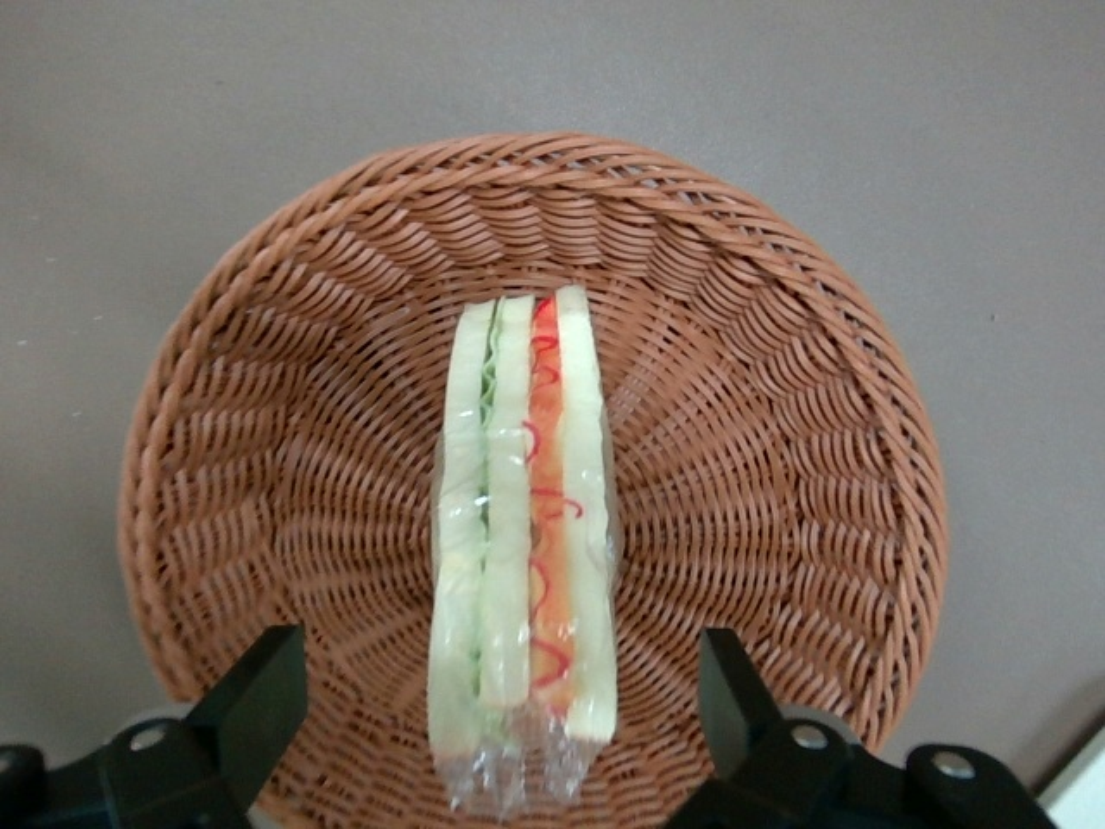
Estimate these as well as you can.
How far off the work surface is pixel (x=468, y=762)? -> 13.4 centimetres.
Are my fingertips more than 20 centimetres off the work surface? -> No.
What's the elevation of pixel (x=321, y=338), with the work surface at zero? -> 1.8 centimetres.
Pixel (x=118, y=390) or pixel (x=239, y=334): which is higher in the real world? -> Pixel (x=239, y=334).
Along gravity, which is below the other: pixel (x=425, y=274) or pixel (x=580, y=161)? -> Pixel (x=425, y=274).
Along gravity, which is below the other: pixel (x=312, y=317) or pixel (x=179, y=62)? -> Pixel (x=179, y=62).
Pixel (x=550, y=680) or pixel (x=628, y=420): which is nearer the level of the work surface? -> Pixel (x=628, y=420).
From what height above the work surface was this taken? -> 27.7 centimetres.
